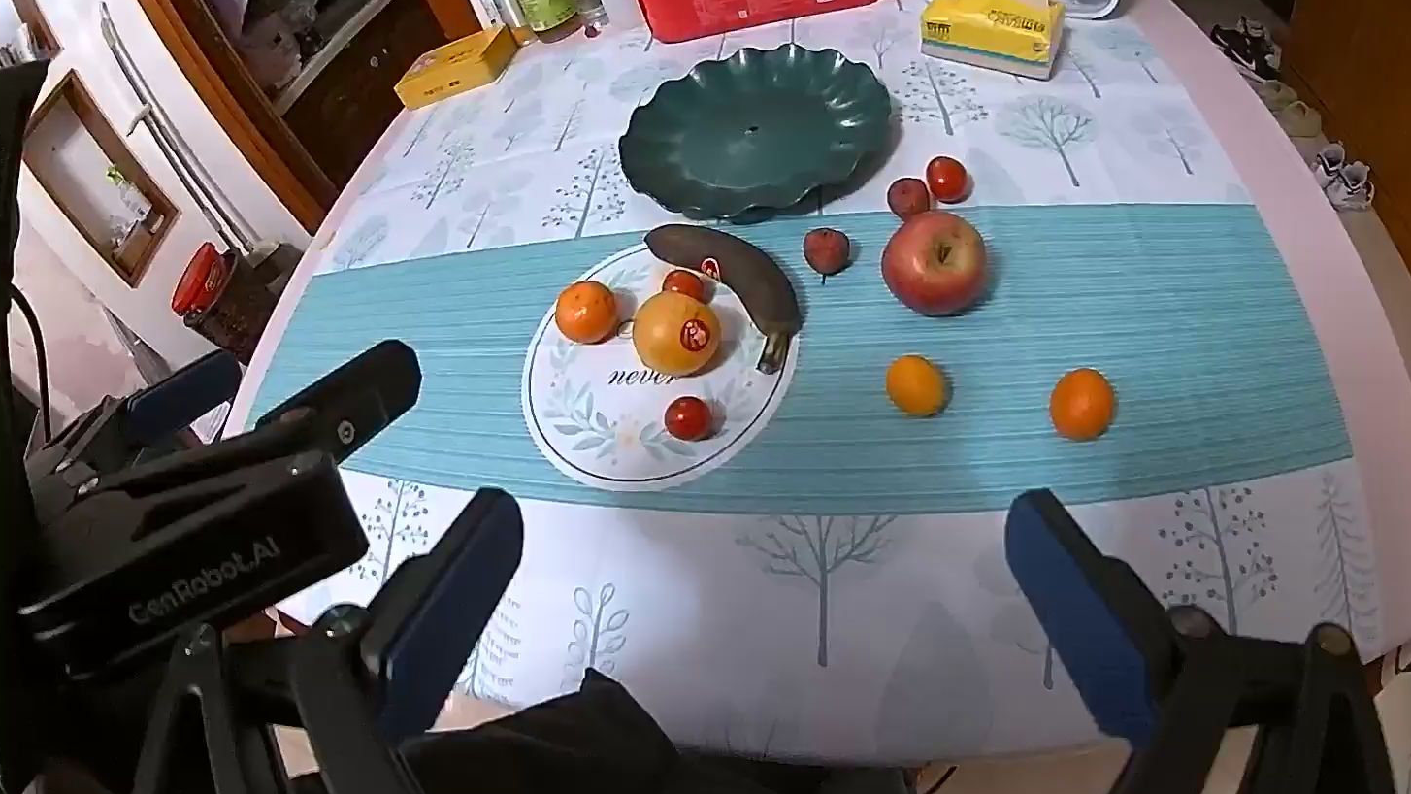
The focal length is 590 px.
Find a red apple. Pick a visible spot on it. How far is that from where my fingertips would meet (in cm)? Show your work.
Where the fingertips would meet: at (769, 485), depth ≈ 12.9 cm
Red apple: at (932, 264), depth ≈ 33.7 cm
Ahead = object depth − fingertip depth = 33.7 − 12.9 = 20.8 cm
Right of the fingertips ≈ 9.7 cm
Down from the fingertips ≈ -7.0 cm
Straight-line distance = √(ahead² + right² + down²) = √(20.8² + 9.7² + (-7.0)²) = 24.0 cm
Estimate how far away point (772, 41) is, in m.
0.620
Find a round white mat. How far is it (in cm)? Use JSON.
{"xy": [577, 421], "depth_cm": 38.3}
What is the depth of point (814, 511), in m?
0.319
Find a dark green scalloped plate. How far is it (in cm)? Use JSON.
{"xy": [757, 131], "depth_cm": 51.1}
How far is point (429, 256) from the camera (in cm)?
52.7
